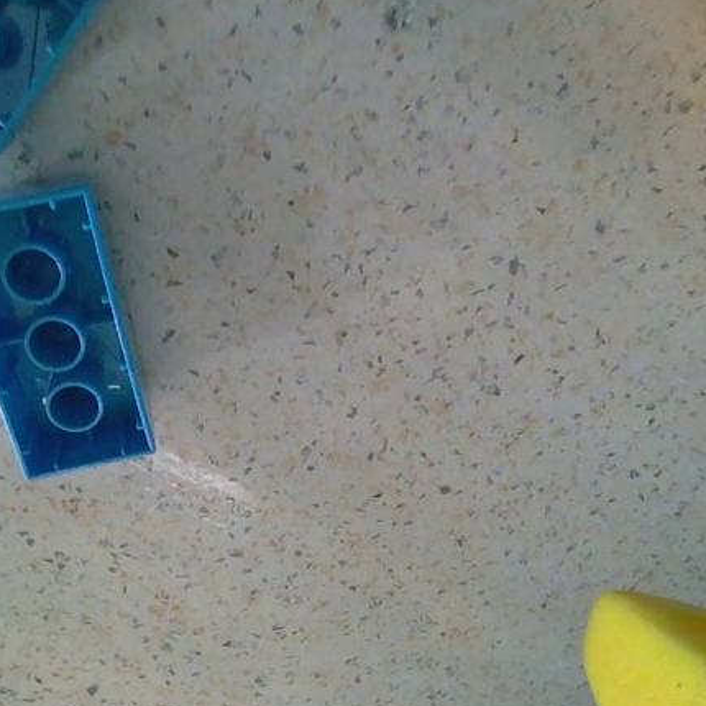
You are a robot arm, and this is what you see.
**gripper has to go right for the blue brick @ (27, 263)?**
No.

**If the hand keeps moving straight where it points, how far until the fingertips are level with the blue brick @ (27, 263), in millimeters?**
65 millimeters.

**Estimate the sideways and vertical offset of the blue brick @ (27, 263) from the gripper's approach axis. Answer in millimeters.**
52 millimeters to the left; 34 millimeters up.

